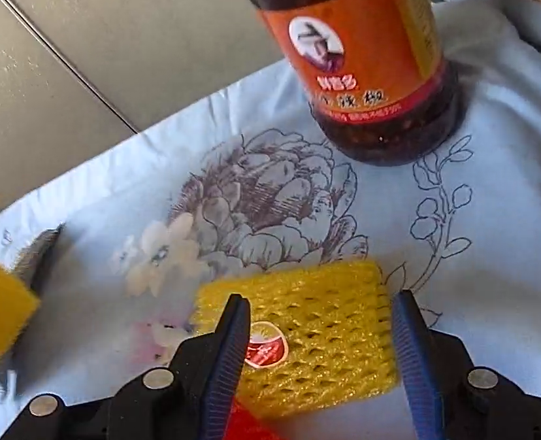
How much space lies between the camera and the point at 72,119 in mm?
700

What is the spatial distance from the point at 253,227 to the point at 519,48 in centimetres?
15.7

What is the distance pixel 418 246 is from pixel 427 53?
0.072 metres

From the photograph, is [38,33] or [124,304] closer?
[124,304]

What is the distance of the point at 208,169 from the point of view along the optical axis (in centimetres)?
22.1

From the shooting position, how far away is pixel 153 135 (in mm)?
256

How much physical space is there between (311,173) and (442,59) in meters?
0.081

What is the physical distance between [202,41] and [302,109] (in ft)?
1.907

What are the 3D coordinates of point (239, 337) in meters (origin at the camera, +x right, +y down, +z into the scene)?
(-0.009, 0.034, 0.112)

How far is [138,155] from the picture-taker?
0.259m

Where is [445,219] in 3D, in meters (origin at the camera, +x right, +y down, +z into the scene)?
(0.067, 0.000, 0.144)

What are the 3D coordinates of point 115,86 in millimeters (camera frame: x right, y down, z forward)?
(-298, -245, 693)

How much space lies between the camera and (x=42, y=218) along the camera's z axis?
1.006 ft

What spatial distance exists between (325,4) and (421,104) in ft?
0.190

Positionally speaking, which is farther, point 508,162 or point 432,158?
point 432,158

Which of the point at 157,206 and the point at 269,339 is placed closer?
the point at 269,339

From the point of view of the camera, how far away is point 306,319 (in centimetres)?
13.6

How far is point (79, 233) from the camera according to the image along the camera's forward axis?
0.266 meters

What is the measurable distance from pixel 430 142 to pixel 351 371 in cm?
9.6

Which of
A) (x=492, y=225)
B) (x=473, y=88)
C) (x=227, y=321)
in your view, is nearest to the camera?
(x=227, y=321)

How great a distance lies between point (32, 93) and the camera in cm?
63.0

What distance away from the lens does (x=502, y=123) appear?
14.2 cm

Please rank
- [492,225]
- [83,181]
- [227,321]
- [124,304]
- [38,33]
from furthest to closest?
[38,33], [83,181], [124,304], [492,225], [227,321]
